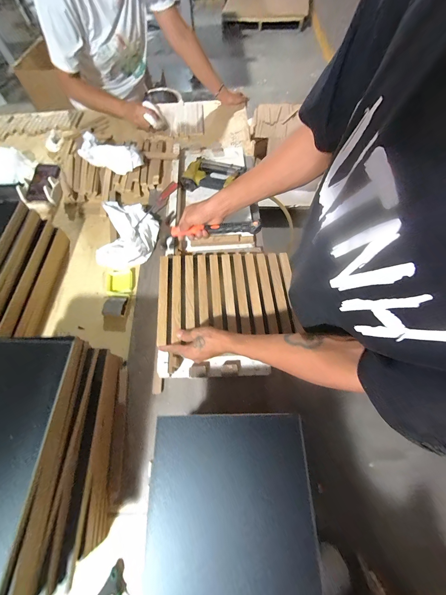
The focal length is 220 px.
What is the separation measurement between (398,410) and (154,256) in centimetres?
62.9

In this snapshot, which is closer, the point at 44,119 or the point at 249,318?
the point at 249,318

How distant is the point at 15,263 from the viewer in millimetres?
543

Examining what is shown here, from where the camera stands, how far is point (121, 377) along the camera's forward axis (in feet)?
1.72

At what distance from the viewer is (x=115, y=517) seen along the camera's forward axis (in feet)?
1.42

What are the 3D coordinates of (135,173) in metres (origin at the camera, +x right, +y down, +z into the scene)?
(-0.299, -0.427, 0.766)

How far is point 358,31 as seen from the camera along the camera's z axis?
0.24 m

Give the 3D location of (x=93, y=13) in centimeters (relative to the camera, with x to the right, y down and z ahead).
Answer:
(-41.0, -89.8, 70.6)

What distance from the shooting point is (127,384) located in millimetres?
521

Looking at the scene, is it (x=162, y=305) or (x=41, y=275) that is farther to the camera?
(x=41, y=275)

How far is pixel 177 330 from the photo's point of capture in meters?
0.50

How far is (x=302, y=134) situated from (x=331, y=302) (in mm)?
310

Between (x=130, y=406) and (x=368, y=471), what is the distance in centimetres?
119.1

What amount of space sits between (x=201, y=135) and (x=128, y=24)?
0.41 meters

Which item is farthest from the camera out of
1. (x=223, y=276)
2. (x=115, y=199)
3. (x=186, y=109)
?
(x=186, y=109)

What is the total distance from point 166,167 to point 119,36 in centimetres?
47.1

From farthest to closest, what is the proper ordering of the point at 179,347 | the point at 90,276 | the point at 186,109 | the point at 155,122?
the point at 186,109, the point at 155,122, the point at 90,276, the point at 179,347

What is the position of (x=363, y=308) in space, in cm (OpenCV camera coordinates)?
(14.0, 1.1, 22.2)

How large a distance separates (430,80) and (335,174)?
11.1cm

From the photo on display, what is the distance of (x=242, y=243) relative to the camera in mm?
643

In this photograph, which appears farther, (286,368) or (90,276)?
(90,276)

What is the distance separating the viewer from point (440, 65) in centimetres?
14.9

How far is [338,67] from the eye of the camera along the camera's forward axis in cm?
27.2
